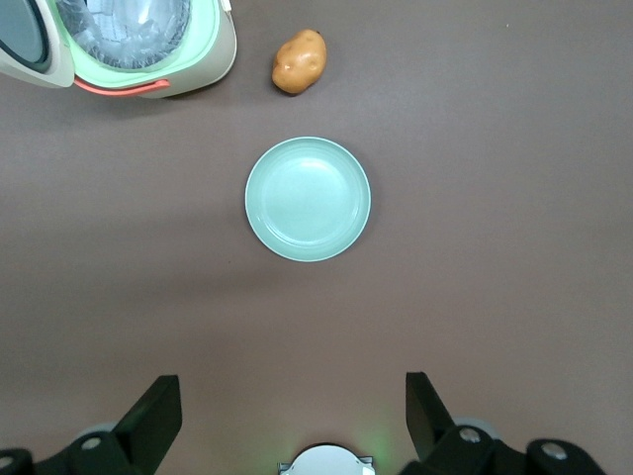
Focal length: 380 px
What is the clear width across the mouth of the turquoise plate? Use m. 0.184 m
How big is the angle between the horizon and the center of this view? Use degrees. 76 deg
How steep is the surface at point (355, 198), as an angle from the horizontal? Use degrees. 14 deg
